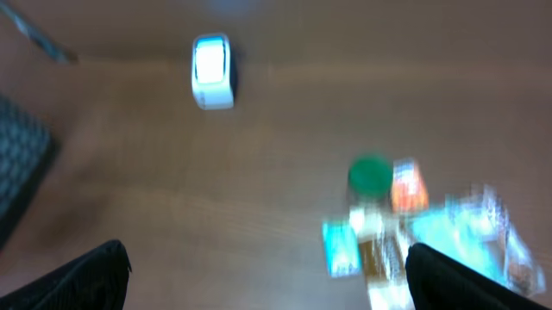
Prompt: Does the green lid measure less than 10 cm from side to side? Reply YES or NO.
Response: YES

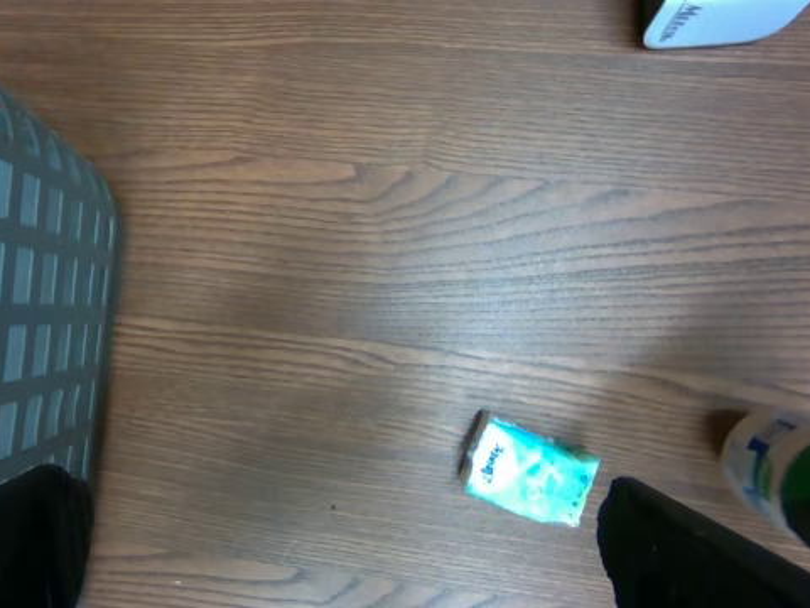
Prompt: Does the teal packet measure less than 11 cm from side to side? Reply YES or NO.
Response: YES

